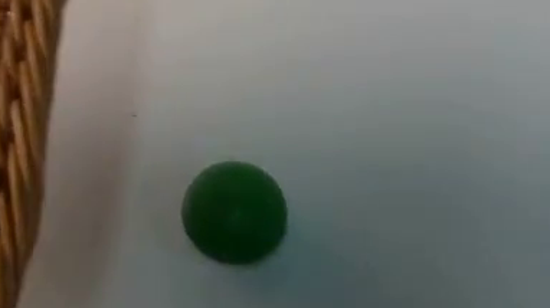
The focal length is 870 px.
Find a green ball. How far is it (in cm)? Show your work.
Pixel: (235, 209)
Opposite edges: (183, 213), (287, 213)
Size in pixels = 287 − 183 = 104 px
Real size ≈ 4.4 cm
Depth = focal length × real size ÷ size in pixels = 870 × 4.4 ÷ 104 = 36.8 cm
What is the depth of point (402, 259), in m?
0.389
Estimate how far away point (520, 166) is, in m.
0.394
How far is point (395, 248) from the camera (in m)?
0.391
